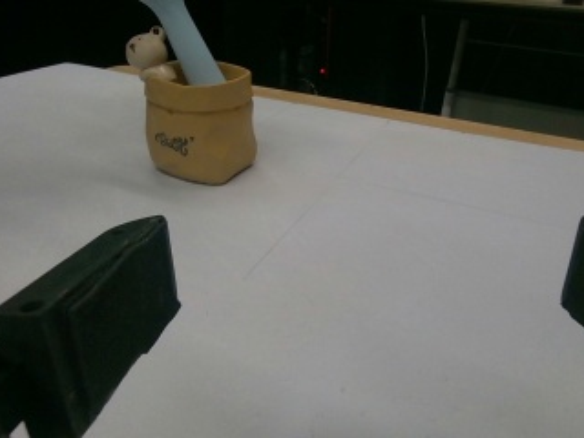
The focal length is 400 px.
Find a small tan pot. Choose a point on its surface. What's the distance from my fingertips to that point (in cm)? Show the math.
Where the fingertips would meet: at (366, 241), depth ≈ 11.2 cm
Small tan pot: at (203, 146), depth ≈ 28.6 cm
Ahead = object depth - fingertip depth = 28.6 - 11.2 = 17.4 cm
Right of the fingertips ≈ -10.4 cm
Down from the fingertips ≈ -5.8 cm
Straight-line distance = √(ahead² + right² + down²) = √(17.4² + (-10.4)² + (-5.8)²) = 21.1 cm
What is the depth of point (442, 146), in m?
0.383
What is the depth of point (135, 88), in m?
0.511
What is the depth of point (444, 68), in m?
1.588
